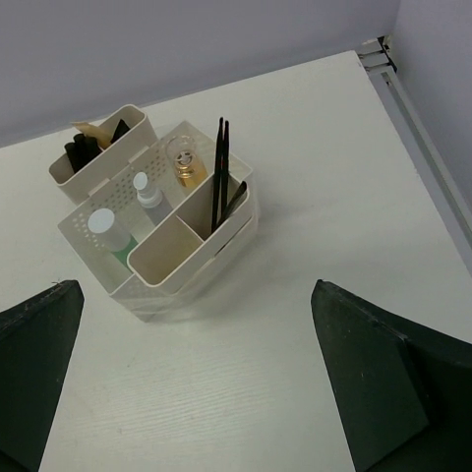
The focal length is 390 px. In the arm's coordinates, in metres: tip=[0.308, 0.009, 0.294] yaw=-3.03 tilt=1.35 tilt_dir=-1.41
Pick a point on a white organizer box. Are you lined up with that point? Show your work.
White organizer box: at (163, 287)
Going straight down, the gripper lands at: (261, 385)
Gap right in the picture ≈ -0.071 m
Gap up in the picture ≈ 0.069 m
Picture right, in the arm's axes = (cos(yaw), sin(yaw)) = (cos(-3.03), sin(-3.03)) = (-0.994, -0.111)
Picture up, in the arm's axes = (-sin(yaw), cos(yaw)) = (0.111, -0.994)
Move = gap right × picture right + gap up × picture up = -0.071 × (-0.994, -0.111) + 0.069 × (0.111, -0.994) = (0.078, -0.061) m
Goal = tip + move = (0.308, 0.009) + (0.078, -0.061) = (0.386, -0.052) m
Distance to move = √(0.078² + (-0.061)²) = 0.099 m
Lined up (within 0.02 m)? 0.099 ≥ 0.02, so no
